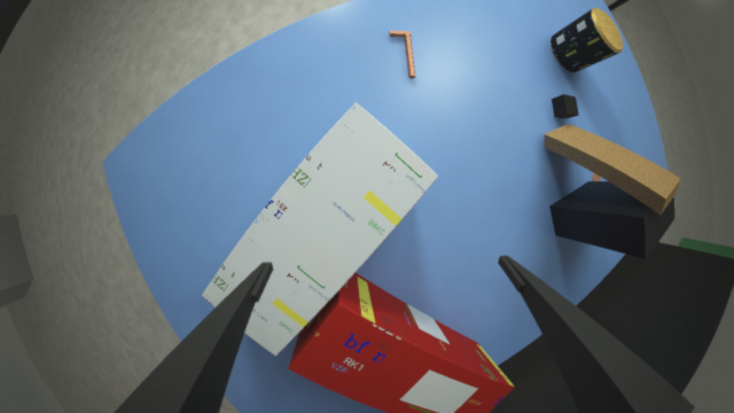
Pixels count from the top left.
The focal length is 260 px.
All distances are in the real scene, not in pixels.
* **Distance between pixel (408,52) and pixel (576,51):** 10 inches
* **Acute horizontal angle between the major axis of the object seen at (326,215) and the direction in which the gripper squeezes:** 48 deg
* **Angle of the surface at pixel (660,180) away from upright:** 27 deg
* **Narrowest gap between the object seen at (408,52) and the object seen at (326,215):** 4 inches
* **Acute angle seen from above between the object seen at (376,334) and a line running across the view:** 35 deg
